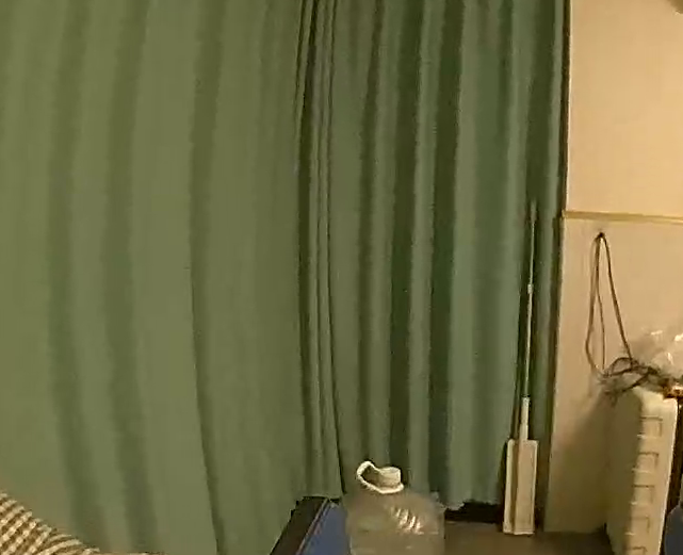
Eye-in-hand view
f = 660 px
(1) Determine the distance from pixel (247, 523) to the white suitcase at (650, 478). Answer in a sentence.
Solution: A string stretched from pixel (247, 523) to the white suitcase at (650, 478) would measure 1218 mm.
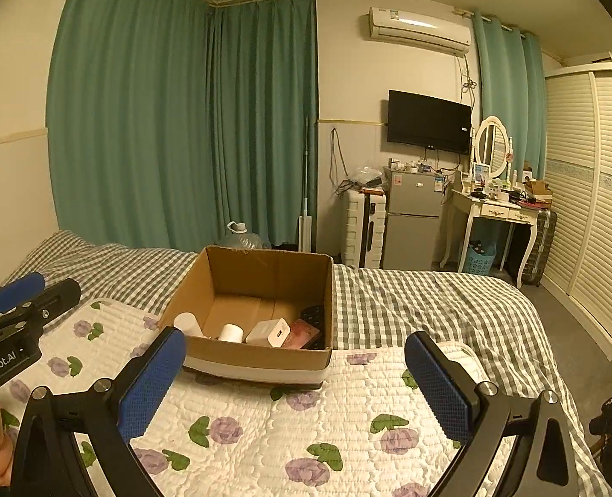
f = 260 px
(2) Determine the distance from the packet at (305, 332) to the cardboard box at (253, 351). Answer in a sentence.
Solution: A string stretched from the packet at (305, 332) to the cardboard box at (253, 351) would measure 103 mm.
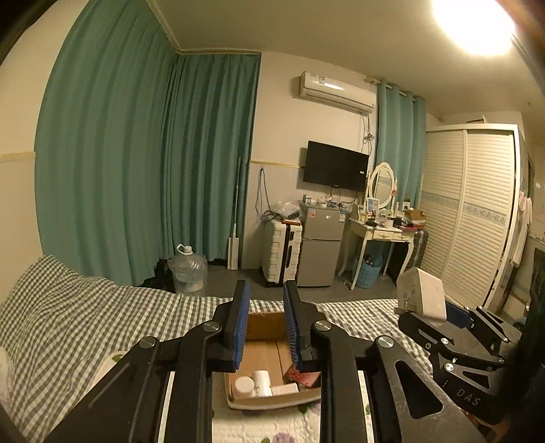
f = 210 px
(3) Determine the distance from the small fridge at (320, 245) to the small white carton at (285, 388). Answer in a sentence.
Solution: A string stretched from the small fridge at (320, 245) to the small white carton at (285, 388) would measure 1629 mm.
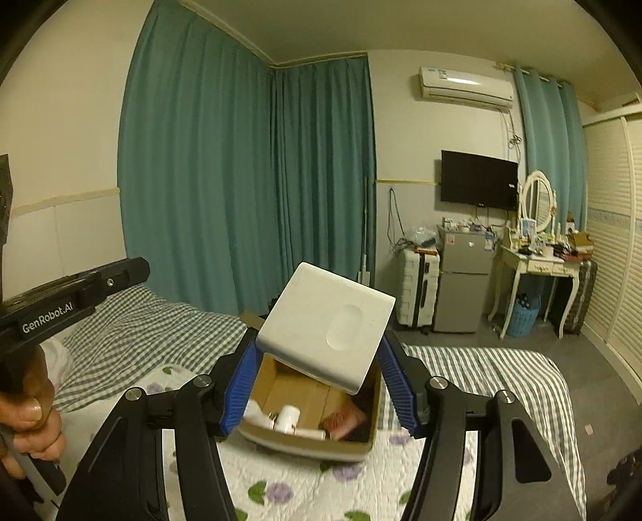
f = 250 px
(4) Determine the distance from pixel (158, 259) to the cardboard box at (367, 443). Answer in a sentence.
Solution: A string stretched from pixel (158, 259) to the cardboard box at (367, 443) would measure 1242 mm.
